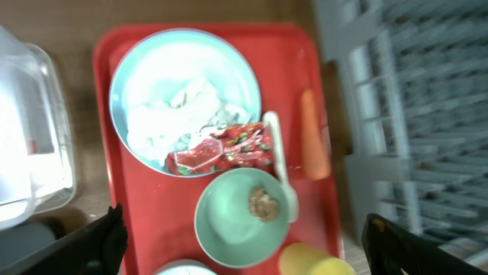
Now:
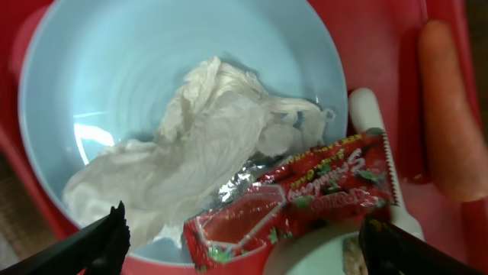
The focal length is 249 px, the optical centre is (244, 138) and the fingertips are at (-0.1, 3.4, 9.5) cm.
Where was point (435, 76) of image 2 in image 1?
[304, 113]
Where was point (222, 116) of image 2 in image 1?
[201, 104]
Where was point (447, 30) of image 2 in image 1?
[313, 94]
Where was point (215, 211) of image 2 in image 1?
[185, 151]
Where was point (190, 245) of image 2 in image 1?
[169, 164]
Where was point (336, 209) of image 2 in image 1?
[246, 161]
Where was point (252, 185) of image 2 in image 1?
[207, 137]
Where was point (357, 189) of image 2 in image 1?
[257, 152]
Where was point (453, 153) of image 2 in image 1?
[309, 151]
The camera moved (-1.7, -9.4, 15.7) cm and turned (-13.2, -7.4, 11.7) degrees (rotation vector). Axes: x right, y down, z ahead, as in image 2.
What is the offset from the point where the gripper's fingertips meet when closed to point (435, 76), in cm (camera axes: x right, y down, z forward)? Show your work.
Match in image 1: (304, 113)
Lens distortion: small
Without the rotation = (304, 113) rotated by (13.2, 7.4, -11.7) degrees = (331, 34)
Parallax in x = 331 − 435 = -104 px
Pixels from centre = 331 − 244 = 87 px
Depth = (focal length × move right − pixels from centre × move ahead) / parallax = (249 × (-1.7) − 87 × 15.7) / (-104) = (-423.3 − 1365.9) / (-104) = -1789.2 / (-104) = 17.2 cm
Right of the camera ≈ 13.4 cm
Down from the camera ≈ -4.3 cm
From the fingertips = (right, down, depth) − fingertips = (13.4, -4.3, 17.2) − (-0.1, 3.4, 9.5) = (13.5, -7.7, 7.7) cm
Between the fingers? no
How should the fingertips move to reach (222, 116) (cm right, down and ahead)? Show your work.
Match in image 1: (201, 104)
Lens distortion: small
Without the rotation = (201, 104) rotated by (13.2, 7.4, -11.7) degrees = (220, 51)
Parallax in y = 51 − 116 = -65 px
Pixels from centre = 51 − 138 = -87 px
Depth = (focal length × move down − pixels from centre × move ahead) / parallax = (249 × (-9.4) − (-87) × 15.7) / (-65) = (-2340.6 − (-1365.9)) / (-65) = -974.7 / (-65) = 15.0 cm
Right of the camera = (x − centre x) × depth / focal length = (222 − 244) × 15.0 / 249 = -1.3 cm
Down from the camera = (y − centre y) × depth / focal length = (116 − 138) × 15.0 / 249 = -1.3 cm
From the fingertips = (right, down, depth) − fingertips = (-1.3, -1.3, 15.0) − (-0.1, 3.4, 9.5) = (-1.2, -4.7, 5.5) cm
Between the fingers? no
